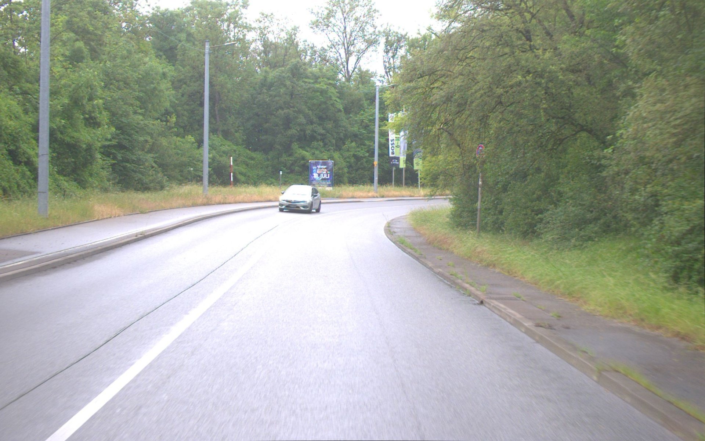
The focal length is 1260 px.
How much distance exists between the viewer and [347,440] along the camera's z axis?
7.99 meters

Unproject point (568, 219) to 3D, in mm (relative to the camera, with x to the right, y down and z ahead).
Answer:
(5303, 89, 30486)

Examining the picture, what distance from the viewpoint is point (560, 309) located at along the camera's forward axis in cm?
1708

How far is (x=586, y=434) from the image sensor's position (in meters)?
8.26

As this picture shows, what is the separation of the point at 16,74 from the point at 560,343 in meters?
36.5

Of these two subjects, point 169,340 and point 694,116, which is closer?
point 169,340

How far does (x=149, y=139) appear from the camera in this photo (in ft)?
219

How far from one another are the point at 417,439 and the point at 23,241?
75.6 feet

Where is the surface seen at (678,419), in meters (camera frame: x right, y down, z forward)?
(2.20, 1.35, 8.43)

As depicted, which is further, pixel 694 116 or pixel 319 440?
pixel 694 116

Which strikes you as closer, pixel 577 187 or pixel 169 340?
pixel 169 340

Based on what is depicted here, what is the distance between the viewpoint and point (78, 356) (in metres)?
11.9

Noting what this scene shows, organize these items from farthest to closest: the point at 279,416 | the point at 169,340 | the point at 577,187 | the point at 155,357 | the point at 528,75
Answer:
1. the point at 577,187
2. the point at 528,75
3. the point at 169,340
4. the point at 155,357
5. the point at 279,416

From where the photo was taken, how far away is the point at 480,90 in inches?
1425

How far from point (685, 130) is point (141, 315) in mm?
8384

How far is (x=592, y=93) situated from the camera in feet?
110

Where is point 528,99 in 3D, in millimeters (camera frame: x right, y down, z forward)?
(4037, -2607, 28427)

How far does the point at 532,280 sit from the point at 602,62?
28.1 ft

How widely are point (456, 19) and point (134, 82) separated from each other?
95.7 feet

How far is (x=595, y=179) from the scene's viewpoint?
31052 mm

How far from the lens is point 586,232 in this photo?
96.9 ft

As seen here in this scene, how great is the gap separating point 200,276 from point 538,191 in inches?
589

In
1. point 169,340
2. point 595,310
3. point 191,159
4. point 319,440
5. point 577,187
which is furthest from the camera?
point 191,159
